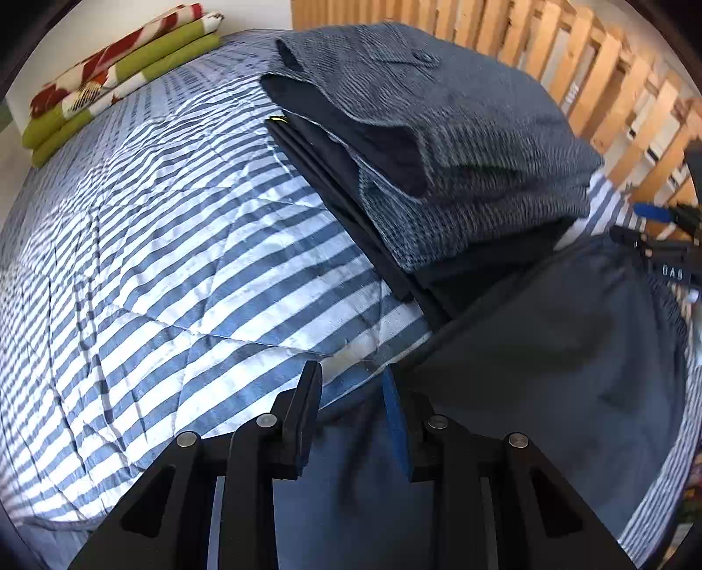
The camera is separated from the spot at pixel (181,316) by 141 millimeters.
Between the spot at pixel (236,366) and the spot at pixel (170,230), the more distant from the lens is the spot at pixel (170,230).
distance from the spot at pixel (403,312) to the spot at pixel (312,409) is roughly 76 millimeters
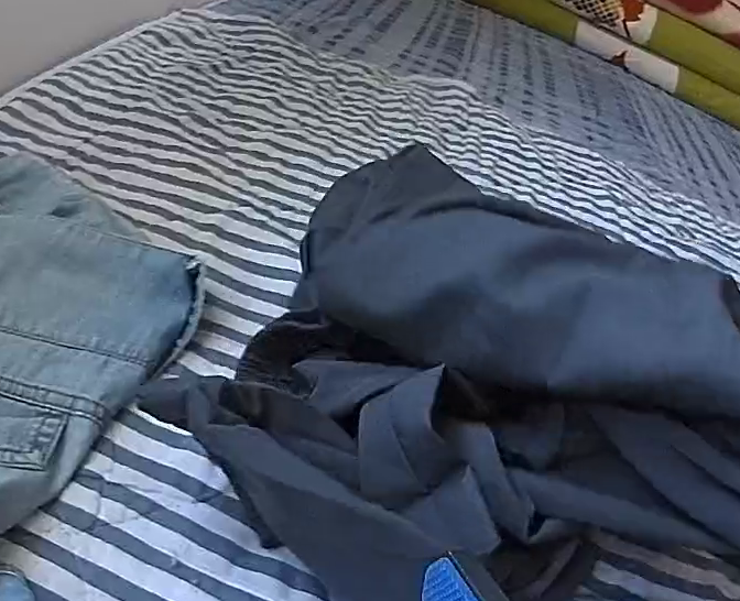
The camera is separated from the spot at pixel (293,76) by 658 millimeters.
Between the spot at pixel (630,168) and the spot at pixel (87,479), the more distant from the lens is the spot at pixel (630,168).
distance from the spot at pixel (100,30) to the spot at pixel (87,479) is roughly 526 millimeters
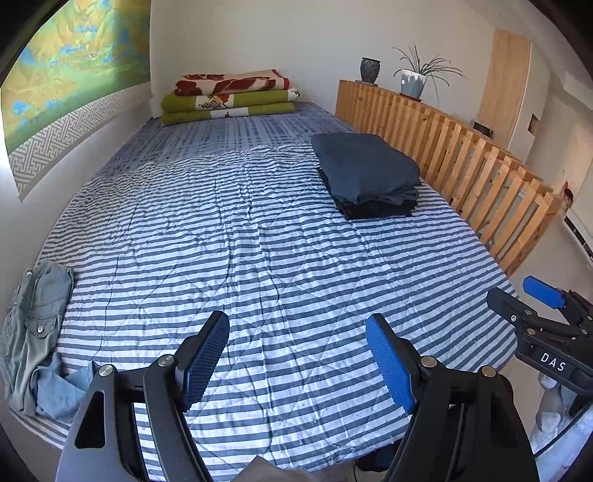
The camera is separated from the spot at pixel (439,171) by 698 millimeters.
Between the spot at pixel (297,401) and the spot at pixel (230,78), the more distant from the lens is the spot at pixel (230,78).
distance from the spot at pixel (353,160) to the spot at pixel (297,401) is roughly 532 millimeters
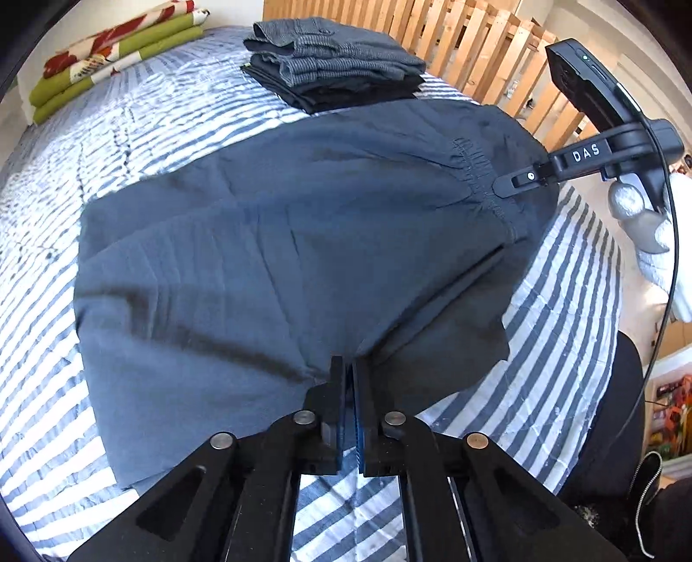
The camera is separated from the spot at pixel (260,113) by 224 millimeters.
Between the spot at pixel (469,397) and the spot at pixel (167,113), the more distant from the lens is the spot at pixel (167,113).
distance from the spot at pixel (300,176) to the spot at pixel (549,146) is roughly 488 millimeters
